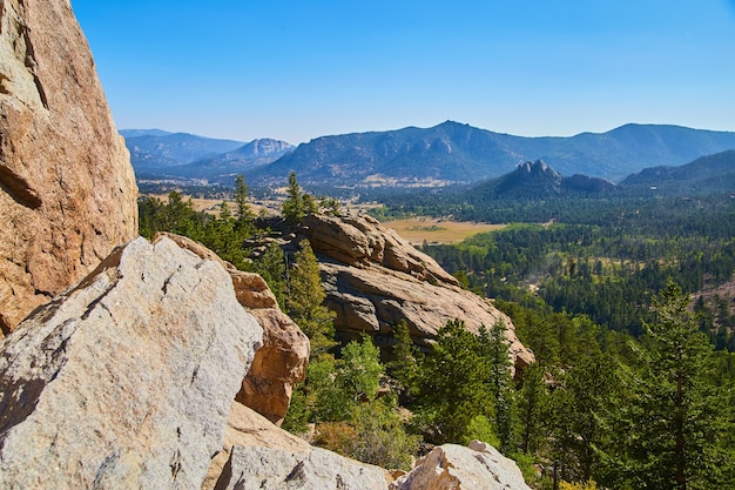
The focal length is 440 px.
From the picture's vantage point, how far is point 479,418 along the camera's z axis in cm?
2838

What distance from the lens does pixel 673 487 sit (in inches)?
751

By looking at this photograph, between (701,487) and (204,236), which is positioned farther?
(204,236)

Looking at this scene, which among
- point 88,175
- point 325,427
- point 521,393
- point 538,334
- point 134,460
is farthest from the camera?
point 538,334

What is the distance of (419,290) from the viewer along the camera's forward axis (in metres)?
52.1

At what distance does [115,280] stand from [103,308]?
1230 millimetres

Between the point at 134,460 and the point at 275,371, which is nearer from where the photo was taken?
the point at 134,460

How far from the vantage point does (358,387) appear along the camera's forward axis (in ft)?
99.9

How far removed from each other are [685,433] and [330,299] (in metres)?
32.9

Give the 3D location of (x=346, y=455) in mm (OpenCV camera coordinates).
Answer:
(-963, 9853, 20406)

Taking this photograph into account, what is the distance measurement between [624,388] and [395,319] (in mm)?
21865

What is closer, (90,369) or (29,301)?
(90,369)

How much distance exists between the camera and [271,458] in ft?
35.6

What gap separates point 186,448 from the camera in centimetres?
969

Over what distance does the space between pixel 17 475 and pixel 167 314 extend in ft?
14.7

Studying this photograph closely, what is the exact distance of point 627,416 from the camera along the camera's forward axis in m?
22.0

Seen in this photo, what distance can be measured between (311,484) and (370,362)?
73.1ft

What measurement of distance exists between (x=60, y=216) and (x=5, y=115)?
11.1 ft

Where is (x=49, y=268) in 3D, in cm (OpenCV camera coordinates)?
(-1016, 75, 1393)

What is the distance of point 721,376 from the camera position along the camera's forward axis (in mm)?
59250

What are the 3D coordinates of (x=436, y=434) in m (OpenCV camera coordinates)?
(5.16, 14.21, 32.72)

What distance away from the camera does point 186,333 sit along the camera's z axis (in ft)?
37.4

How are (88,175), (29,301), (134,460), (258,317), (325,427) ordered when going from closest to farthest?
1. (134,460)
2. (29,301)
3. (88,175)
4. (258,317)
5. (325,427)
